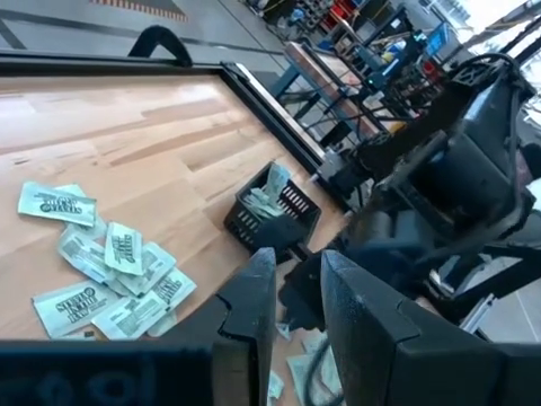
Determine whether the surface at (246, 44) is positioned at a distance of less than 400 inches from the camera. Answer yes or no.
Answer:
Yes
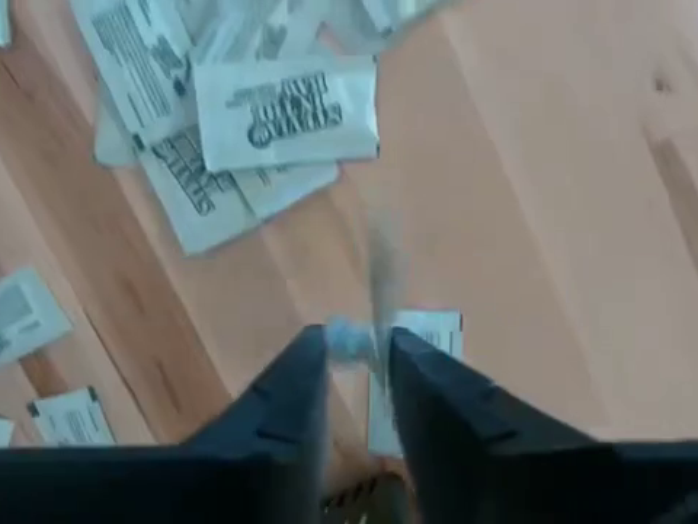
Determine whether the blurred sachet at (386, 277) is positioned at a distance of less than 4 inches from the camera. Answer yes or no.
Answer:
No
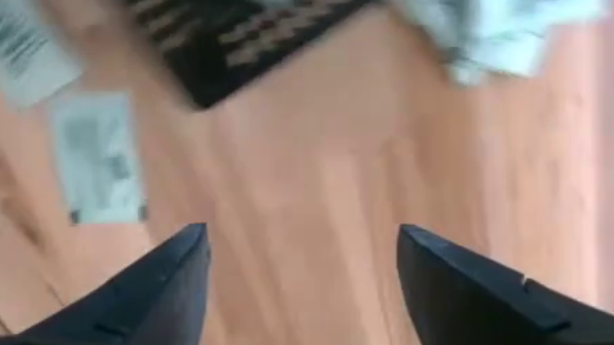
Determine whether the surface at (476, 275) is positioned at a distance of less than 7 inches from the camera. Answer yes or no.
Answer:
Yes
